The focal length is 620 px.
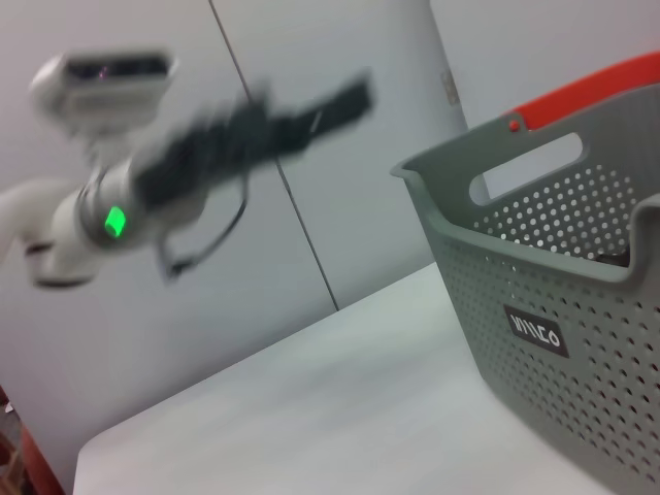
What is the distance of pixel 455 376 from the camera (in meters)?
0.563

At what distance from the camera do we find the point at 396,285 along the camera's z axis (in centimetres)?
84.9

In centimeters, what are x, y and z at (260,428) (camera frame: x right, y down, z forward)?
(-7.5, 17.6, 61.8)

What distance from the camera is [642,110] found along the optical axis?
542mm

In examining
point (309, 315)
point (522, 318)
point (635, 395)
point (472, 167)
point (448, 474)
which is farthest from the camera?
point (309, 315)

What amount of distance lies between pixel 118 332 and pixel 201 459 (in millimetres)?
259

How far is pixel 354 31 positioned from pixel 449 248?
48.3cm

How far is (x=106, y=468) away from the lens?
678 millimetres

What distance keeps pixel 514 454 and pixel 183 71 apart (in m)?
0.582

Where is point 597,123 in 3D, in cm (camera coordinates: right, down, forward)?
(22.7, -11.0, 54.9)

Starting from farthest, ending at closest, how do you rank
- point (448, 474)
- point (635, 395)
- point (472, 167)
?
point (472, 167) > point (448, 474) > point (635, 395)

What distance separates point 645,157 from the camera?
555mm

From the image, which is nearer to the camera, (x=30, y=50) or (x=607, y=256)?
(x=607, y=256)

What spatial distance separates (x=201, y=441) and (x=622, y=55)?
551 mm

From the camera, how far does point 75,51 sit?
73.3 centimetres

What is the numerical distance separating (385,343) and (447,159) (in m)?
0.243

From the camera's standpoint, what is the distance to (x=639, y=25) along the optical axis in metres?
0.547

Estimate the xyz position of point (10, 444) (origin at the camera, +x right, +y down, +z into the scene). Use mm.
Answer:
(-1551, 931, 3002)

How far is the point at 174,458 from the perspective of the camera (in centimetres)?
63.3

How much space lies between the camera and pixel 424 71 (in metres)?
0.856

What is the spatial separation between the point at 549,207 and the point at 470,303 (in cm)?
16.1

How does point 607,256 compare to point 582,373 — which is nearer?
point 582,373

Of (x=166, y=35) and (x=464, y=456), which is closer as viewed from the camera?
(x=464, y=456)
